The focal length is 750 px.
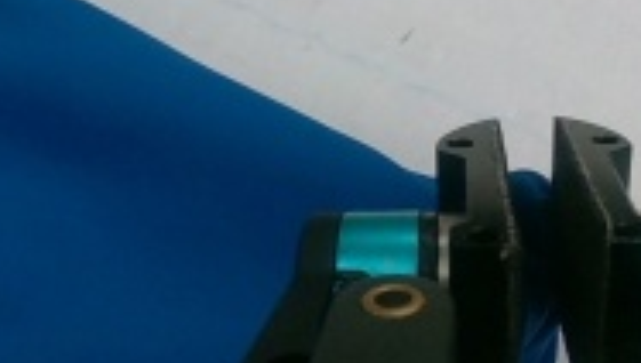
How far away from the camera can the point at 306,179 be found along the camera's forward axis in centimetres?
14.3

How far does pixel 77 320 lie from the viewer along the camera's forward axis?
5.70 inches

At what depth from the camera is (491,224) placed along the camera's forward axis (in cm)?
8.4

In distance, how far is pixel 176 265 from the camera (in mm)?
145

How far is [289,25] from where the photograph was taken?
204 mm

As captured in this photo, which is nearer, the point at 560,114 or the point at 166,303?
the point at 166,303

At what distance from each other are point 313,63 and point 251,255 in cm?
7.1

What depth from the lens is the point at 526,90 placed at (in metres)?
0.177

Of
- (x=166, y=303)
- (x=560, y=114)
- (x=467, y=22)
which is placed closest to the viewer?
(x=166, y=303)

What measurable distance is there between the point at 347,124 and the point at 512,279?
0.106 m

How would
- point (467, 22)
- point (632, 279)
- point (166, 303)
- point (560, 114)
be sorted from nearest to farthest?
point (632, 279), point (166, 303), point (560, 114), point (467, 22)

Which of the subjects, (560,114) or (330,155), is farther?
(560,114)

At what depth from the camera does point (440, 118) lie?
0.583 ft

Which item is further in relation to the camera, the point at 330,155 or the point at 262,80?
the point at 262,80

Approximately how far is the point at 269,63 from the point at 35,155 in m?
0.060

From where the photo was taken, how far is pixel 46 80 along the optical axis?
175 mm

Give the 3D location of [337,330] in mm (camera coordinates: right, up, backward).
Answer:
(2, -13, -67)

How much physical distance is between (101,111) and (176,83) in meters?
0.017

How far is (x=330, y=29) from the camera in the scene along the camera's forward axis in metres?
0.201

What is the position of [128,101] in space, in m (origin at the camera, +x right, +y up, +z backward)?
(-0.039, 0.017, -0.165)

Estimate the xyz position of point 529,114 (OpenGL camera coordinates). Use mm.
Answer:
(50, 16, -173)

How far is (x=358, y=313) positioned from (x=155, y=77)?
11.0 cm

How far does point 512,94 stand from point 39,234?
0.108 meters
